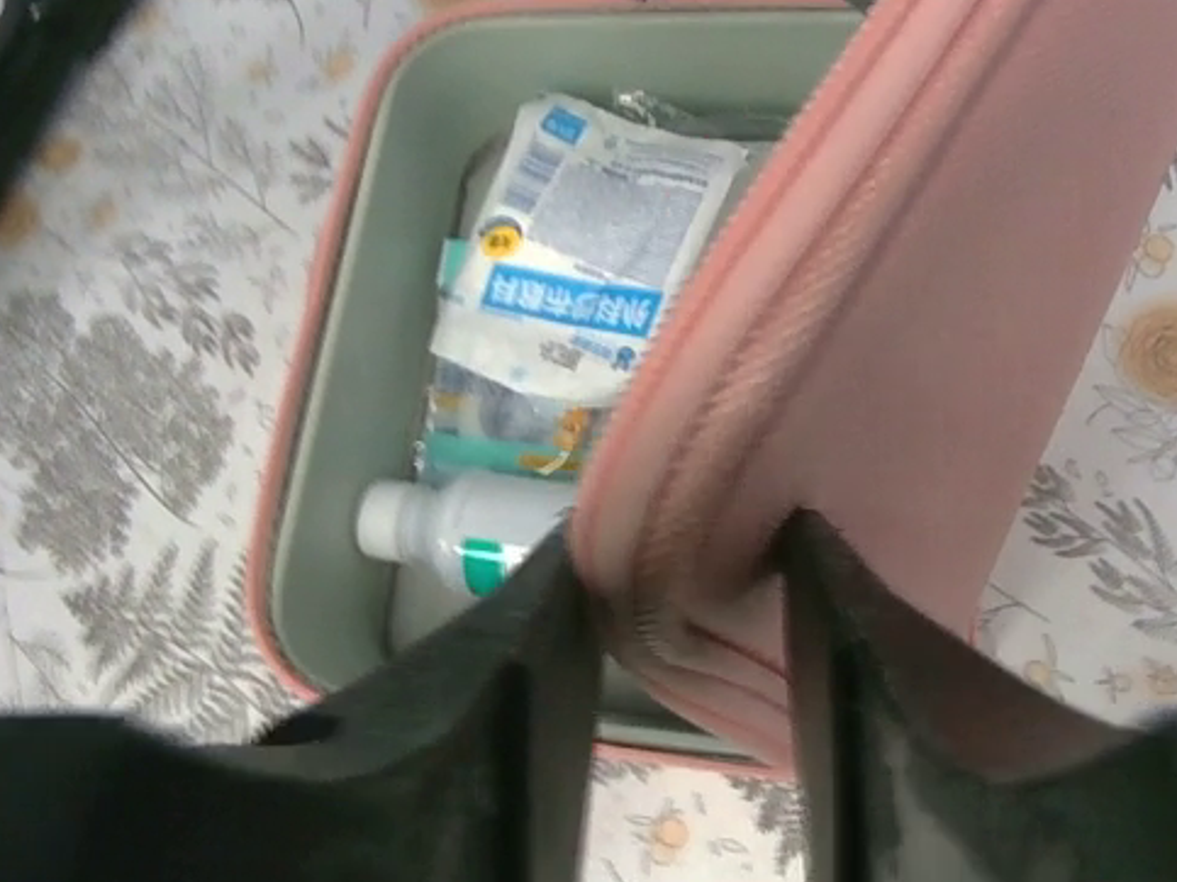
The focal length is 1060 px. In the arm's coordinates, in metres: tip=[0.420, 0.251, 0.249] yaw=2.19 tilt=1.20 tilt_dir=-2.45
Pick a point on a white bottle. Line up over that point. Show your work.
White bottle: at (464, 527)
Spot straight below the gripper: (693, 533)
Error right in the image ~ -0.118 m
Error up in the image ~ 0.046 m
Image right, in the arm's axes = (cos(yaw), sin(yaw)) = (cos(2.19), sin(2.19)) = (-0.580, 0.814)
Image up, in the arm's axes = (-sin(yaw), cos(yaw)) = (-0.814, -0.580)
Move = error right * image right + error up * image up = -0.118 * (-0.580, 0.814) + 0.046 * (-0.814, -0.580) = (0.031, -0.123) m
New position = tip + move = (0.420, 0.251) + (0.031, -0.123) = (0.451, 0.128) m
Length of the move = sqrt(0.031**2 + (-0.123)**2) = 0.127 m
Lined up before the move (within 0.02 m)? 0.127 >= 0.02, so no
